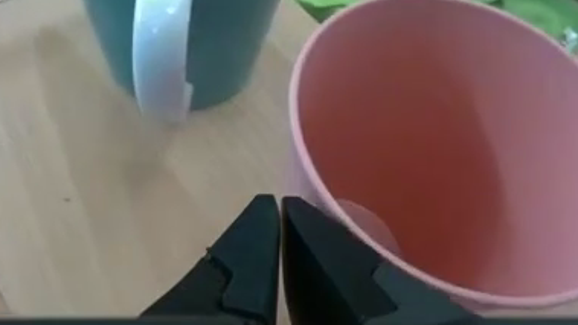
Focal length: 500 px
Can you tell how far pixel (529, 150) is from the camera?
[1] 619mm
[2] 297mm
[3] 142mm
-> 3
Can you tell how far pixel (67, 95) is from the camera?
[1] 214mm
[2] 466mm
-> 1
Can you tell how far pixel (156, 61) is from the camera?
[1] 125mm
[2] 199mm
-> 1
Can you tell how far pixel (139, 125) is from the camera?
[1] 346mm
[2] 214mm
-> 2
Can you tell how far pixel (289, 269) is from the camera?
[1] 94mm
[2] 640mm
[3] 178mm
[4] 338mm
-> 1
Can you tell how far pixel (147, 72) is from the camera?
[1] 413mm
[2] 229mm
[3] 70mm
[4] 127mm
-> 4
